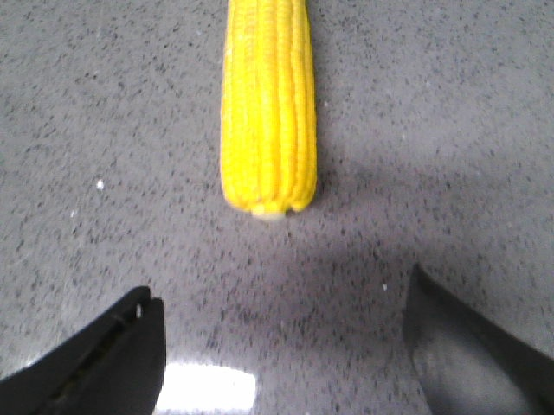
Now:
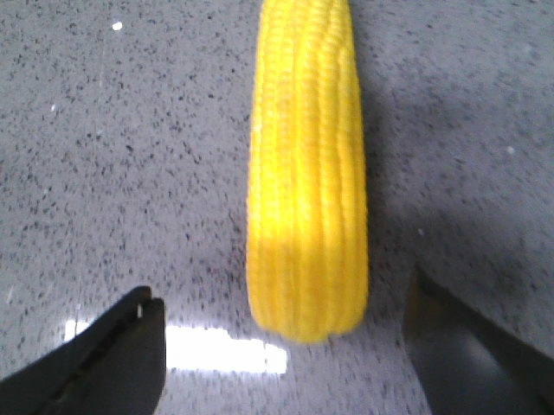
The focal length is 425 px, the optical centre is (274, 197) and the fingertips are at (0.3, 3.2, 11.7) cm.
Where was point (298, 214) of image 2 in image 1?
[261, 106]
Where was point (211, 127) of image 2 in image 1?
[190, 68]
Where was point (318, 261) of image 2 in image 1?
[277, 139]
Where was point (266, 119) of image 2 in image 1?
[236, 42]
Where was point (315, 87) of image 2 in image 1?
[274, 17]
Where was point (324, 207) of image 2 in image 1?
[281, 102]
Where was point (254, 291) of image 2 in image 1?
[228, 172]
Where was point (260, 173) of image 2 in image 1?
[231, 83]
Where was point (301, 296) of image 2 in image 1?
[264, 165]
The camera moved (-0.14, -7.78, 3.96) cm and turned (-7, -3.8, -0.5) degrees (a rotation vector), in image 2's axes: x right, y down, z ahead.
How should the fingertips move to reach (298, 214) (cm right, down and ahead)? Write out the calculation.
Match in image 1: (261, 106)
Lens distortion: small
Corrected for the turn = (261, 106) rotated by (7, 3.8, 0.5) degrees = (290, 50)
Shift in y = 50 − 214 = -164 px
Pixels from centre = 50 − 197 = -147 px
Depth = (focal length × move down − pixels from centre × move ahead) ÷ shift = (425 × (-7.78) − (-147) × 3.96) ÷ (-164) = (-3306.5 − (-582.12)) ÷ (-164) = -2724.38 ÷ (-164) = 16.6 cm
Right of the camera = (x − centre x) × depth ÷ focal length = (298 − 274) × 16.6 ÷ 425 = 0.9 cm
Down from the camera = (y − centre y) × depth ÷ focal length = (214 − 197) × 16.6 ÷ 425 = 0.7 cm
Offset = (right, down, depth) − fingertips = (0.9, 0.7, 16.6) − (0.3, 3.2, 11.7) = (0.6, -2.5, 4.9) cm
Between the fingers? no
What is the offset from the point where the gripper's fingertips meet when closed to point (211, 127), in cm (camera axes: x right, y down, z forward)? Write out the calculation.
Match in image 1: (190, 68)
Lens distortion: small
Corrected for the turn = (190, 68) rotated by (7, 3.8, 0.5) degrees = (217, 10)
Shift in y = 10 − 127 = -117 px
Pixels from centre = 10 − 197 = -187 px
Depth = (focal length × move down − pixels from centre × move ahead) ÷ shift = (425 × (-7.78) − (-187) × 3.96) ÷ (-117) = (-3306.5 − (-740.52)) ÷ (-117) = -2565.98 ÷ (-117) = 21.9 cm
Right of the camera = (x − centre x) × depth ÷ focal length = (211 − 274) × 21.9 ÷ 425 = -3.2 cm
Down from the camera = (y − centre y) × depth ÷ focal length = (127 − 197) × 21.9 ÷ 425 = -3.6 cm
Offset = (right, down, depth) − fingertips = (-3.2, -3.6, 21.9) − (0.3, 3.2, 11.7) = (-3.5, -6.8, 10.2) cm
Between the fingers? no
